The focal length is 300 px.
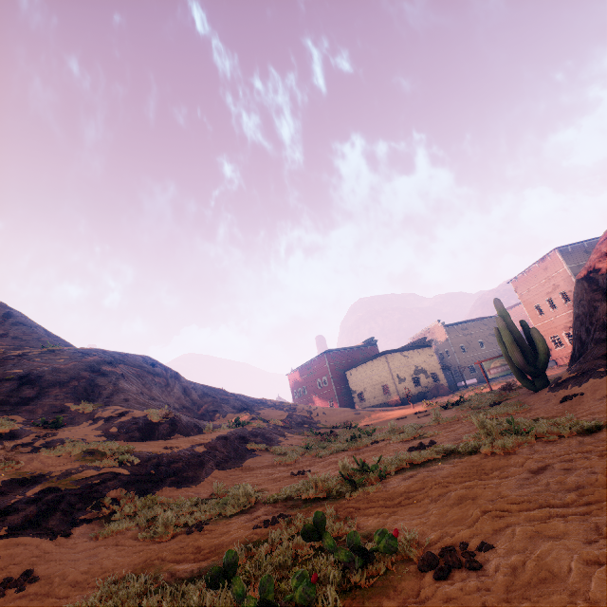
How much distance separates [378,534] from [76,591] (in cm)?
403

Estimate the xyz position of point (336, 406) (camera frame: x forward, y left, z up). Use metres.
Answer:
(49.41, -5.33, -16.75)

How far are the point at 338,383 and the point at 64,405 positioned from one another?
4101cm

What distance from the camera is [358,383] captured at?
47.7 metres

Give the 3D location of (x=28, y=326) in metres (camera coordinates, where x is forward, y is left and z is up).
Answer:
(30.73, 27.81, -2.35)

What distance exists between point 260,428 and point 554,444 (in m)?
15.0

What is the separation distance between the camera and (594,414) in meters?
6.37

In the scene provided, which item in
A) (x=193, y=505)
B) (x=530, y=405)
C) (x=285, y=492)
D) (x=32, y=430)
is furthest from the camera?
(x=32, y=430)

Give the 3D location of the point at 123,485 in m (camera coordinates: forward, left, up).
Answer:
(7.85, 4.65, -4.70)

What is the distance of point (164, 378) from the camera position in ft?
83.8

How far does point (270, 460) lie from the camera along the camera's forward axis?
38.5 ft

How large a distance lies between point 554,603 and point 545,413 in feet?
26.4

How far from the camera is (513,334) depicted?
12.8m

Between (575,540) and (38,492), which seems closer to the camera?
(575,540)

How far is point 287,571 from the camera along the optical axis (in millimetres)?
2836

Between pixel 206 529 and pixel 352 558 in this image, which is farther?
pixel 206 529

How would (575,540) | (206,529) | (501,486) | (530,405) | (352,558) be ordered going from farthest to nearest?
(530,405), (206,529), (501,486), (352,558), (575,540)

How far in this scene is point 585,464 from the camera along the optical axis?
3.75m

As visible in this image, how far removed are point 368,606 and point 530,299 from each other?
42.9 metres

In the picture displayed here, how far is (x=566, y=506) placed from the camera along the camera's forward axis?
2.84 meters

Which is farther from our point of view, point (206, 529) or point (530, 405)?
point (530, 405)

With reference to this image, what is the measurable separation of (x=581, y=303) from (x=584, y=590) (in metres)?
14.9

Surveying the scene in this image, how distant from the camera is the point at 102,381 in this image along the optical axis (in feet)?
57.7
